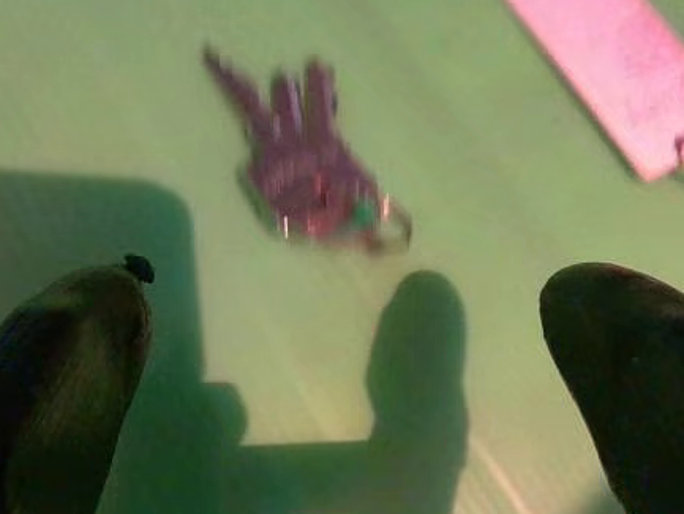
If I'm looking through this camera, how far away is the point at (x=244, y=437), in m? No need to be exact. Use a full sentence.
The distance from the camera to the point at (x=244, y=437) is 0.12 metres.

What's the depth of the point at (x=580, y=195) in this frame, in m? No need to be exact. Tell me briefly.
The point at (x=580, y=195) sits 0.17 metres from the camera.

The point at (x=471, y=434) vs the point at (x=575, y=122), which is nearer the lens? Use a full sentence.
Of the point at (x=471, y=434) and the point at (x=575, y=122), the shallower in depth is the point at (x=471, y=434).

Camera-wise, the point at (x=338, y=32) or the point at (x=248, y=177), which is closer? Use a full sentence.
In the depth comparison of the point at (x=338, y=32) and the point at (x=248, y=177), the closer one is the point at (x=248, y=177).

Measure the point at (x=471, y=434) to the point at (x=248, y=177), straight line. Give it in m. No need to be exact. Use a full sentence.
The distance of the point at (x=471, y=434) from the point at (x=248, y=177) is about 0.07 metres.

